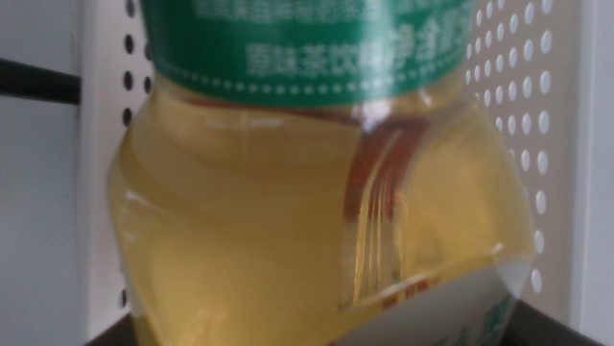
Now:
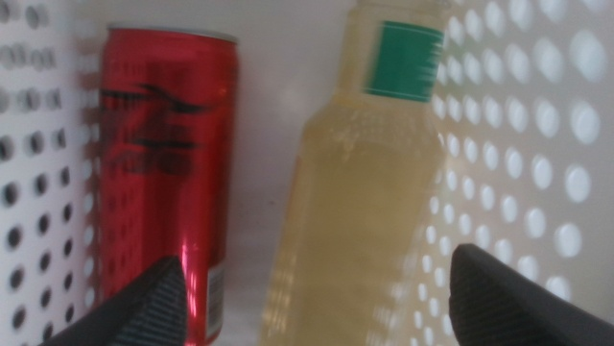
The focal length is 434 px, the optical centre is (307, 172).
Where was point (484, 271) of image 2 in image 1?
on the gripper
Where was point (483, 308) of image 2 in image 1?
on the gripper
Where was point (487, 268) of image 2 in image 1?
on the gripper
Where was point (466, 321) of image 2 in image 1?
on the gripper
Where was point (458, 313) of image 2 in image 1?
on the gripper
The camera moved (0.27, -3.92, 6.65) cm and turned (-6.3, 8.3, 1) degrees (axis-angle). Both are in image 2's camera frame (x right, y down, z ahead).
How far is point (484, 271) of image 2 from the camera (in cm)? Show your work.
In image 1: it moves with the camera, so can't triangulate
Estimated depth ≈ 10.0 cm
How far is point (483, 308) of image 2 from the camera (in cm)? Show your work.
In image 1: it moves with the camera, so can't triangulate
Estimated depth ≈ 10.1 cm
